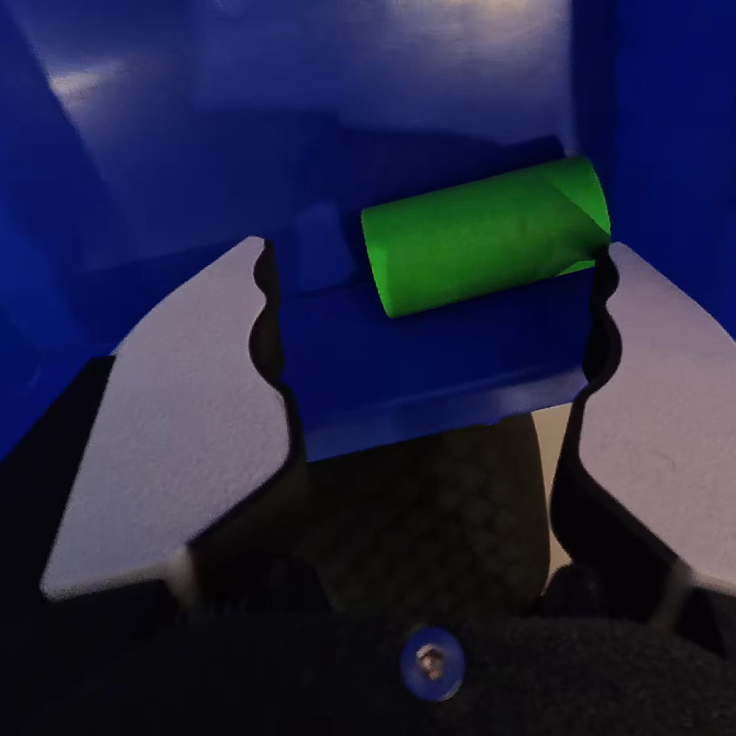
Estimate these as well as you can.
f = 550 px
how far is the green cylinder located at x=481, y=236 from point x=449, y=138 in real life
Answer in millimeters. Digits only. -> 31
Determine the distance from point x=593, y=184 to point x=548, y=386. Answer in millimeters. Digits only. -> 53
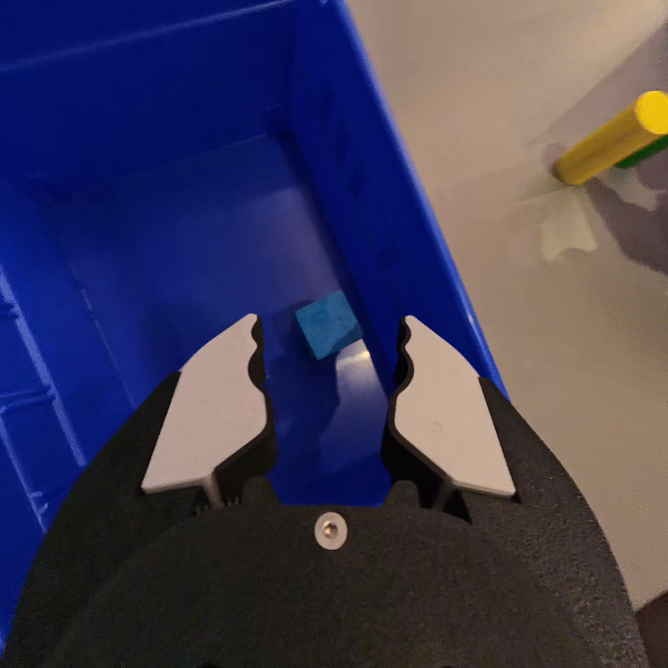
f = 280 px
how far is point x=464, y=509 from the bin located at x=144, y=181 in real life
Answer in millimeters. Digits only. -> 261
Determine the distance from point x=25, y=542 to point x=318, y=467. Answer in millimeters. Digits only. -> 152
